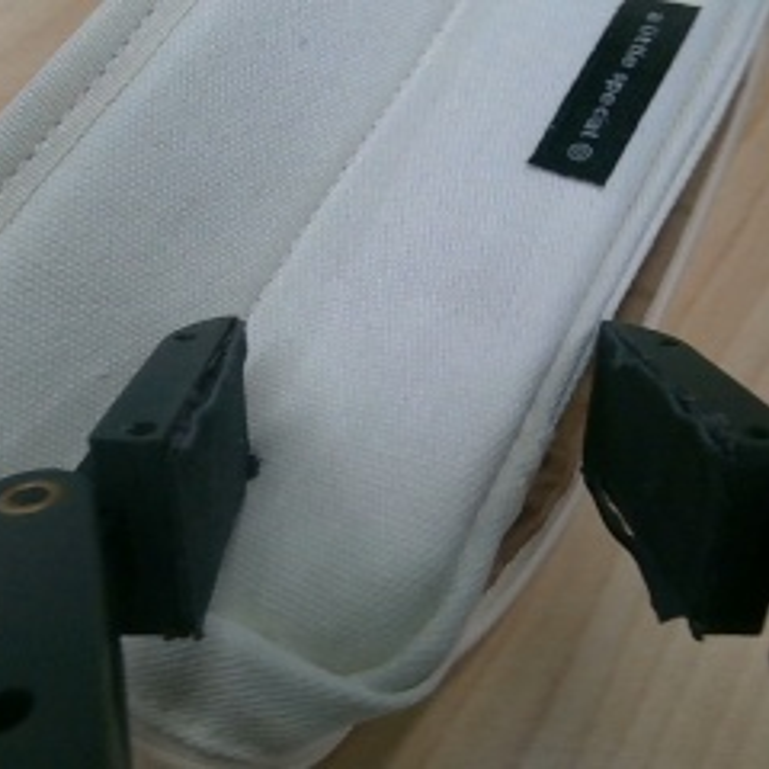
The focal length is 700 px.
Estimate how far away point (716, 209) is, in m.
0.157
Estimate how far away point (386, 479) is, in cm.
10.2
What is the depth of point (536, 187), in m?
0.125
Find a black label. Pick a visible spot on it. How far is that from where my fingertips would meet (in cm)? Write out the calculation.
Where the fingertips would meet: pixel (437, 397), depth ≈ 11.2 cm
Black label: pixel (603, 107), depth ≈ 13.3 cm
Ahead = object depth - fingertip depth = 13.3 - 11.2 = 2.1 cm
Right of the fingertips ≈ 3.4 cm
Down from the fingertips ≈ -5.5 cm
Total distance = √(ahead² + right² + down²) = √(2.1² + 3.4² + (-5.5)²) = 6.8 cm
